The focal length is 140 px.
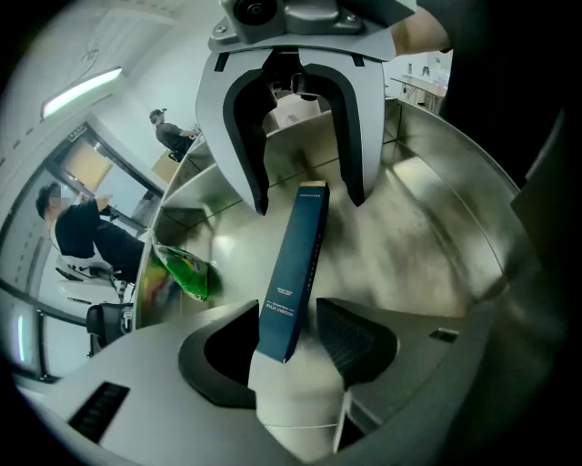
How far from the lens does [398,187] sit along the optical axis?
0.151m

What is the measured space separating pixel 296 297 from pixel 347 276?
6.1 cm

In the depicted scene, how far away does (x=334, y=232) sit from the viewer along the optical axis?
16.2 centimetres

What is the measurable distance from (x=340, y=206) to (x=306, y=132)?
10.7cm

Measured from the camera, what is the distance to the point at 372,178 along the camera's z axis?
3.24 inches

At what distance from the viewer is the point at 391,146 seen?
0.569ft

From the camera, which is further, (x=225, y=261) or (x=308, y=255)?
(x=225, y=261)

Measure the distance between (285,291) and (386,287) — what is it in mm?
106

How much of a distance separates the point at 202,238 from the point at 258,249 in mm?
131

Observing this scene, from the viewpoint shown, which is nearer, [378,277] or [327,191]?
[378,277]

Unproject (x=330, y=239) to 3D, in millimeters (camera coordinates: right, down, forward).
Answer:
(50, 11, 160)

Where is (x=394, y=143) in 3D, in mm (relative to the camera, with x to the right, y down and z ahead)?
(177, -147, 173)

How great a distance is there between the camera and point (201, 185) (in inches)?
7.77

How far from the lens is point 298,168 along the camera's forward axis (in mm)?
206

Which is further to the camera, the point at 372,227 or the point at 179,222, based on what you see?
the point at 179,222

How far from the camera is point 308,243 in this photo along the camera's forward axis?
0.144 meters

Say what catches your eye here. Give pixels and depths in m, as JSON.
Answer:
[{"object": "dark blue box", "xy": [296, 265], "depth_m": 0.140}]

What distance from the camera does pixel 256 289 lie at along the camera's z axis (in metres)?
0.166
